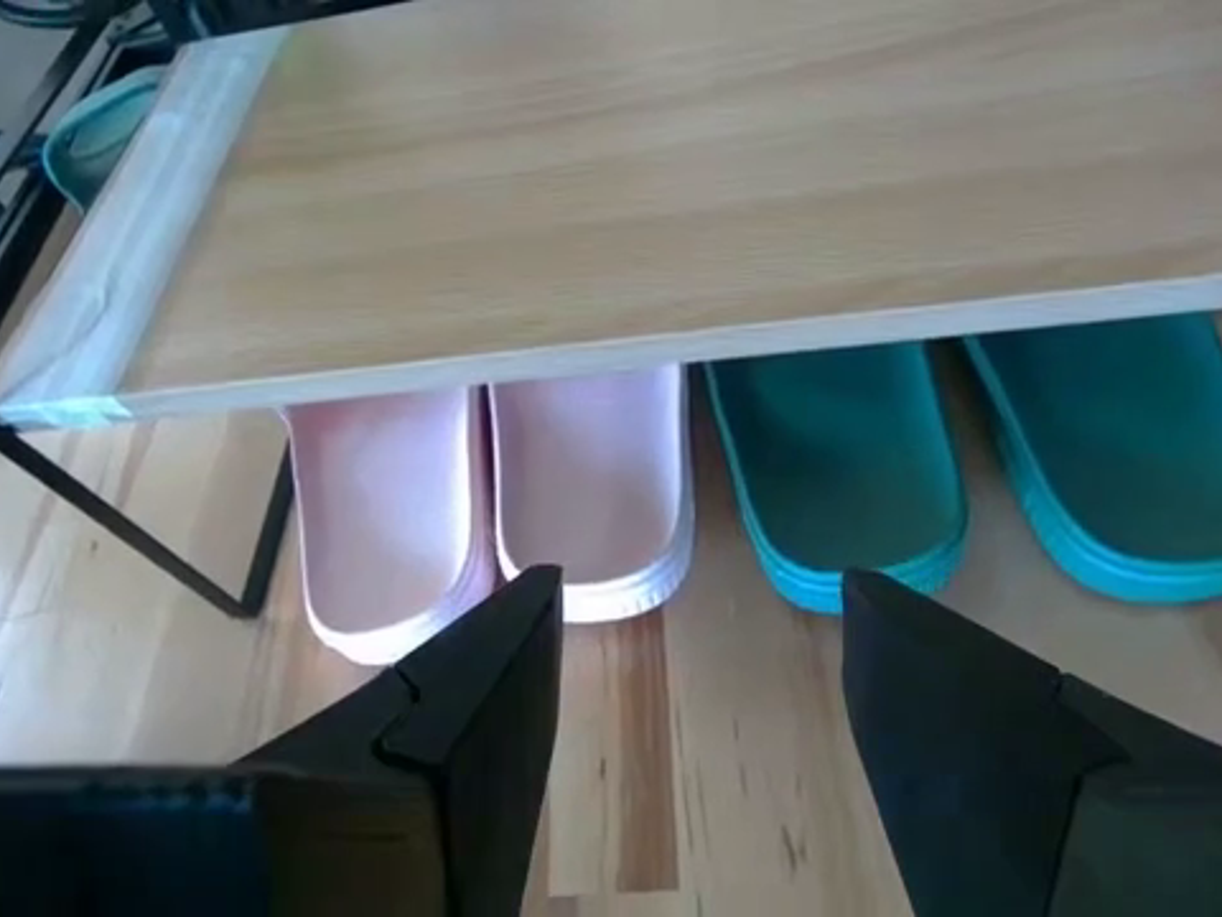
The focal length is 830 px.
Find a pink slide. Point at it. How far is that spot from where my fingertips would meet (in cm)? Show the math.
Where the fingertips would meet: at (716, 610), depth ≈ 11.0 cm
Pink slide: at (388, 449), depth ≈ 36.7 cm
Forward = object depth - fingertip depth = 36.7 - 11.0 = 25.7 cm
Right of the fingertips ≈ -12.2 cm
Down from the fingertips ≈ -2.7 cm
Total distance = sqrt(forward^2 + right^2 + down^2) = sqrt(25.7^2 + (-12.2)^2 + (-2.7)^2) = 28.6 cm
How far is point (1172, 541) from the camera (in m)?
0.279
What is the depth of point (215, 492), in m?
0.405
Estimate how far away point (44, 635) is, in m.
0.374
